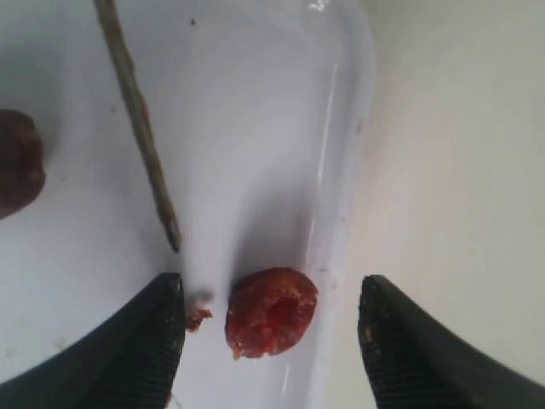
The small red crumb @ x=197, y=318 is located 1.1 inches from the end effector's fingertips.
